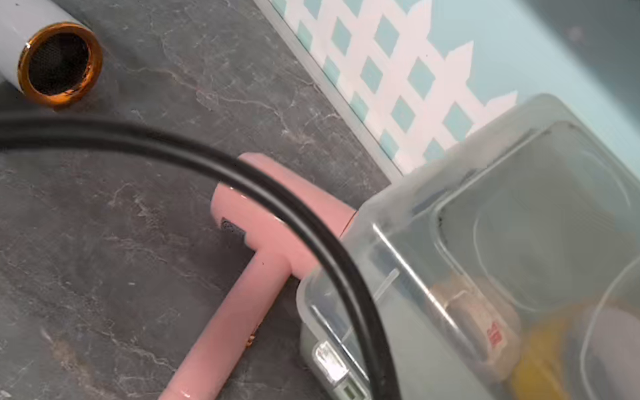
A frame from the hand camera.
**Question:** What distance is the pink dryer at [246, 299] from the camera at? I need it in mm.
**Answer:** 360 mm

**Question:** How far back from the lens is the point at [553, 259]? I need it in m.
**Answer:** 0.220 m

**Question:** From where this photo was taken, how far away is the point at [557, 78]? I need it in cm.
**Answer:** 34.7 cm

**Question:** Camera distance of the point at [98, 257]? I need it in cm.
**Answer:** 39.9 cm

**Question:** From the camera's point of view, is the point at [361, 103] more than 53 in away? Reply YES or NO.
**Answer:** NO

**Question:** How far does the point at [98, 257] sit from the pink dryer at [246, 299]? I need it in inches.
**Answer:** 5.1 in

